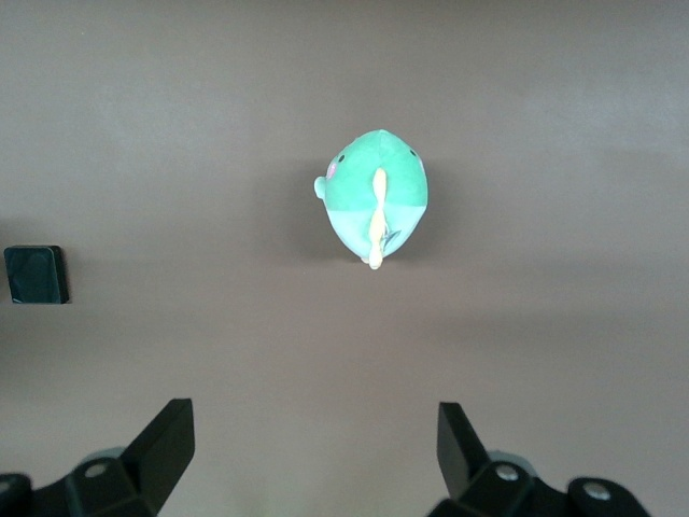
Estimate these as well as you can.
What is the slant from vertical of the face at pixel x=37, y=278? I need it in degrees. 88 deg
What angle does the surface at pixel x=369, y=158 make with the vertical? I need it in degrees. 62 deg
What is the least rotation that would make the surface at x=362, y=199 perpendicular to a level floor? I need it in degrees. 76 deg
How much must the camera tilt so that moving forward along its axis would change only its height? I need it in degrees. 12 deg
